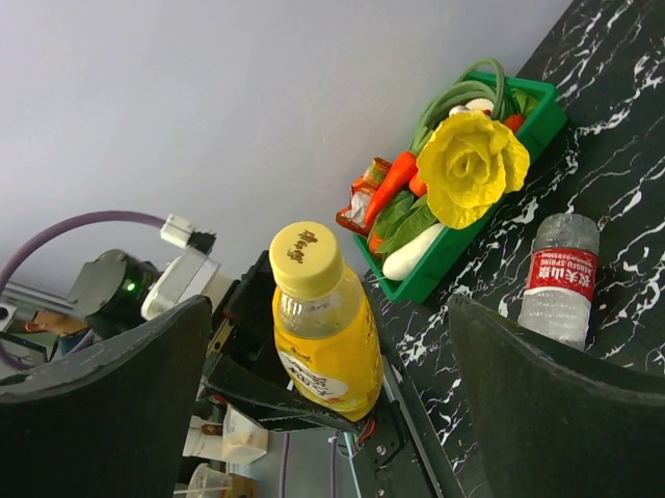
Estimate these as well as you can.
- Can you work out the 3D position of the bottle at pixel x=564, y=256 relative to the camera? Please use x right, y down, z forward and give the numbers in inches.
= 9.3, 0.1, 16.5
